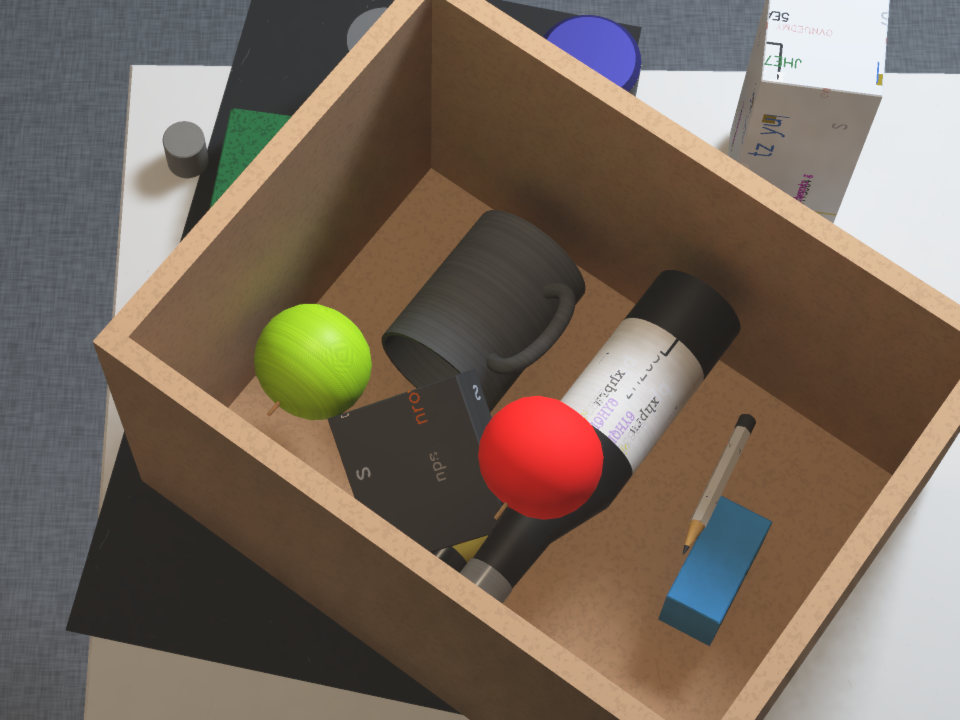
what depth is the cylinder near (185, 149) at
1.42 meters
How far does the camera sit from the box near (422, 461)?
1.27 meters
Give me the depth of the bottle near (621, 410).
1.24 meters
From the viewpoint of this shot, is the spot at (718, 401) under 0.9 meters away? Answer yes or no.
no
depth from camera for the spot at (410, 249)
1.43 meters
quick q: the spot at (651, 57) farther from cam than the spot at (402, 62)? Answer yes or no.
yes
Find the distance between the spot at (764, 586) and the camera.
1.34 meters
